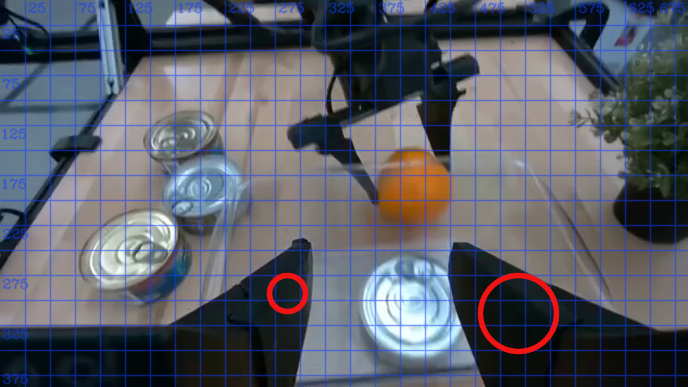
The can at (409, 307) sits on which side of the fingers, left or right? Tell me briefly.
Looks like right.
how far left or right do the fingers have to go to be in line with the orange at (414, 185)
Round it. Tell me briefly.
Looks like 0.05 meters to the right.
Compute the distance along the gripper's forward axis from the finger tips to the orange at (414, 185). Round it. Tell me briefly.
About 0.21 meters along the axis.
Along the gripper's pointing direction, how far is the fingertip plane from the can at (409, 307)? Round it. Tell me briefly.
0.12 meters forward.
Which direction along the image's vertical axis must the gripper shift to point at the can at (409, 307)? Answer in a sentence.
That's a move down.
